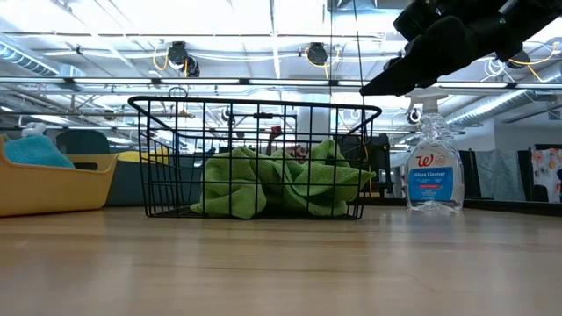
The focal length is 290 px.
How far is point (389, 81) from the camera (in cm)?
37.8
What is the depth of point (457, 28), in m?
0.321
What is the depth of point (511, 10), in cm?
39.9
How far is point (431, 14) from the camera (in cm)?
37.0
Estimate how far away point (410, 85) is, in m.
0.471
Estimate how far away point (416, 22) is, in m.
0.390
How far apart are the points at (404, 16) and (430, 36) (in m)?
0.049
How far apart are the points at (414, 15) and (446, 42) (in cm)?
9.4
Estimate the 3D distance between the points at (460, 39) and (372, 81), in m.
0.105
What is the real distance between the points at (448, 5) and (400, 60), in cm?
13.4
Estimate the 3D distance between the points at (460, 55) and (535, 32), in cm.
18.5
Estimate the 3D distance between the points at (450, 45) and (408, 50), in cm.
5.4
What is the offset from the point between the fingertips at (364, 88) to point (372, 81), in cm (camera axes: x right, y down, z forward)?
0.1, -0.1, -3.3
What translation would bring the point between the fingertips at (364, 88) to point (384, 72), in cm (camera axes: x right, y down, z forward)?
1.4, -1.2, -3.8
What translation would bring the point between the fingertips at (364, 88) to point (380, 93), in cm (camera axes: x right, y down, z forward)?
3.3, 0.1, 3.0
